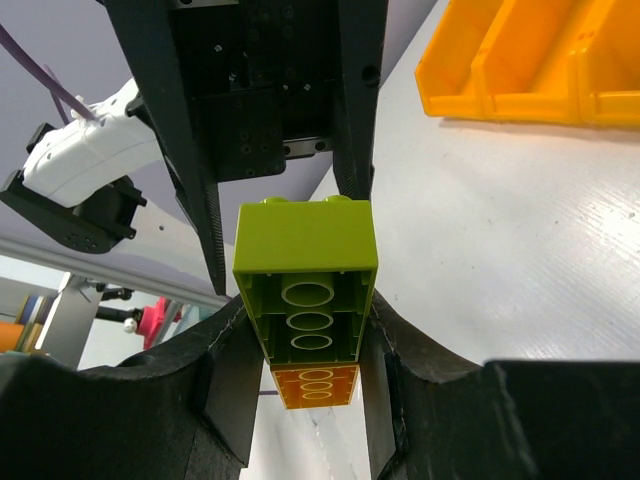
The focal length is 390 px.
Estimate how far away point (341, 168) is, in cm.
18.7
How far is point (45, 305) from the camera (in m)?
2.777
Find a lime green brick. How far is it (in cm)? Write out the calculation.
Location: (305, 260)
Edges: (237, 282), (374, 278)
Size in the image = √((374 − 237)² + (282 − 278)²) = 137 px
Physical size ≈ 3.2 cm
Depth = focal length × physical size / size in the image = 390 × 3.2 / 137 = 9.1 cm
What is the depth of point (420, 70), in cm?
54.2
